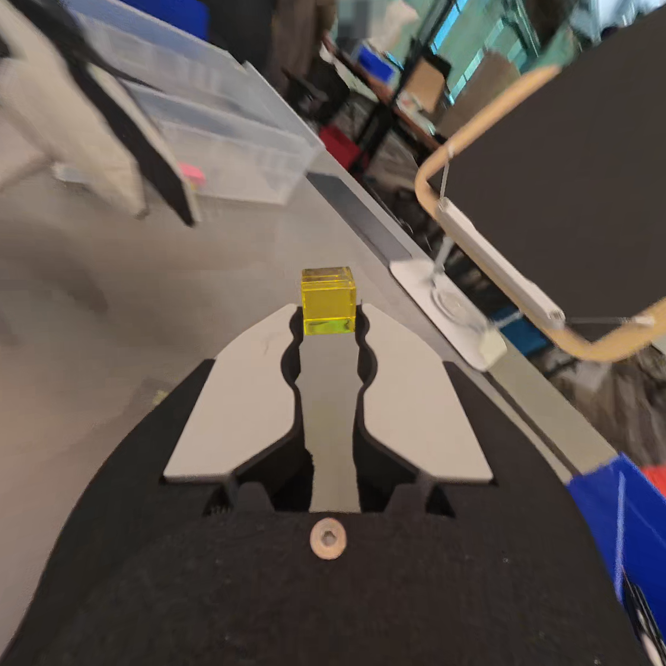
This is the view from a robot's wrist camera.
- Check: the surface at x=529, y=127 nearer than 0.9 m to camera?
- Yes
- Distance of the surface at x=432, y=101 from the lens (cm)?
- That's 230.1 cm.
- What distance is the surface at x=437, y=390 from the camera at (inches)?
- 3.3 in.
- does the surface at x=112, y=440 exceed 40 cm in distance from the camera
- No
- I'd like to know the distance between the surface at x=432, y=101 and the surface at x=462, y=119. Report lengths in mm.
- I get 3284 mm.
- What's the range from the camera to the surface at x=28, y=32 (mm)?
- Around 113 mm.
